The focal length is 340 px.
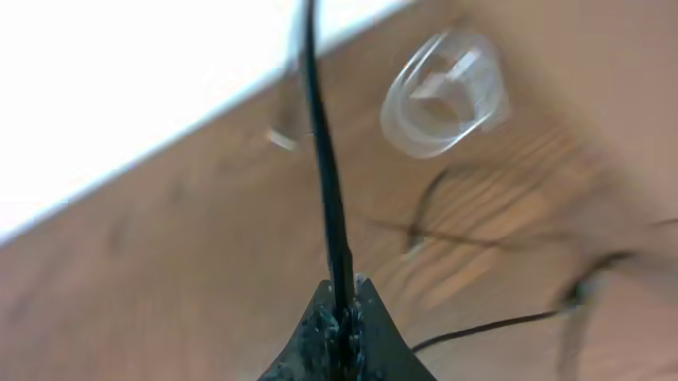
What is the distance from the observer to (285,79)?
0.439 m

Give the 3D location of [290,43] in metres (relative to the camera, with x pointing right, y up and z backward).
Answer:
(-0.056, 0.182, -0.430)

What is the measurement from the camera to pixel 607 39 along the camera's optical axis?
33.6 centimetres

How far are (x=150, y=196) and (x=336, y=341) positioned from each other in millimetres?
422

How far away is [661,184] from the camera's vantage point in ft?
1.202

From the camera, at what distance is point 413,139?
0.408 m

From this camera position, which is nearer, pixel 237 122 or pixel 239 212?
pixel 239 212

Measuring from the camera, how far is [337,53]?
0.442 m

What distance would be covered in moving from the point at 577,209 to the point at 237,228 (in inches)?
15.04

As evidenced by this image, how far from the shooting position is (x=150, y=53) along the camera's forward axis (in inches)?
13.17

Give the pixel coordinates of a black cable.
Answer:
(324, 159)

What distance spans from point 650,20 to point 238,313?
19.00 inches

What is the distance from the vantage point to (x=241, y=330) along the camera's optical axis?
0.376 metres

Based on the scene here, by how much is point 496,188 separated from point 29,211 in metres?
0.569

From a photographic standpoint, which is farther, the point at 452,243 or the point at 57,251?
the point at 57,251

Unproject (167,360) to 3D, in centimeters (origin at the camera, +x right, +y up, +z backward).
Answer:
(-18.5, -18.9, -37.5)

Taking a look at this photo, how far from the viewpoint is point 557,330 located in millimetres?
349

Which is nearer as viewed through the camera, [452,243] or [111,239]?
[452,243]
